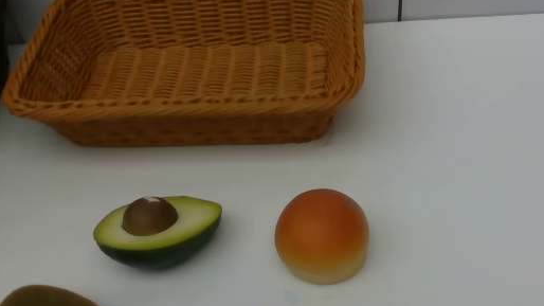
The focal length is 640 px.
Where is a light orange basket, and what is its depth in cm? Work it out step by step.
Pixel: (192, 121)
Edges: (11, 73), (364, 54)
Size in the image = sqrt((364 - 11)^2 + (73 - 54)^2) = 354 px
True size: about 29.9 cm
Distance = focal length * true size / size in the image = 640 * 29.9 / 354 = 54.1 cm
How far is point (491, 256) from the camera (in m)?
0.467
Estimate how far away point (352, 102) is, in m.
0.595
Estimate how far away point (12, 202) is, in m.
0.534
